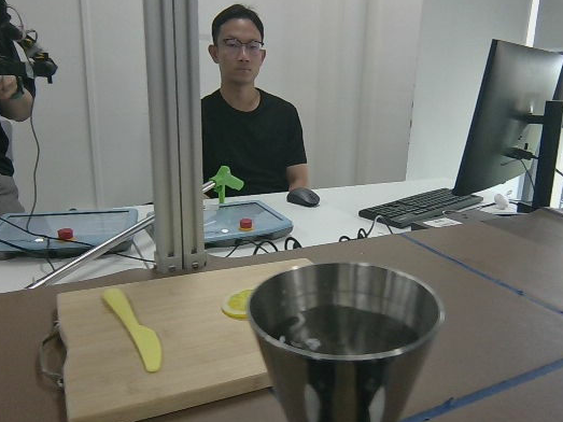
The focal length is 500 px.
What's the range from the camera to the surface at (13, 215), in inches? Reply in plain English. From the viewpoint of this photo, the surface at (13, 215) is 45.2 inches away.
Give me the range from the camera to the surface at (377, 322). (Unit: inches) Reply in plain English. The depth at the surface at (377, 322) is 5.7 inches.
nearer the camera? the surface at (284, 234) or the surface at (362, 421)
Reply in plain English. Between the surface at (362, 421) and the surface at (284, 234), the nearer to the camera turns out to be the surface at (362, 421).
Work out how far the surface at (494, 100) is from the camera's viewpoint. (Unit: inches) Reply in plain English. In camera coordinates, the surface at (494, 100) has a depth of 39.4 inches.
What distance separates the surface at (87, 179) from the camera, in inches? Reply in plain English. The distance from the camera to the surface at (87, 179) comes out to 97.2 inches.
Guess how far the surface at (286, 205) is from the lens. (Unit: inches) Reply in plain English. Looking through the camera, the surface at (286, 205) is about 56.1 inches away.
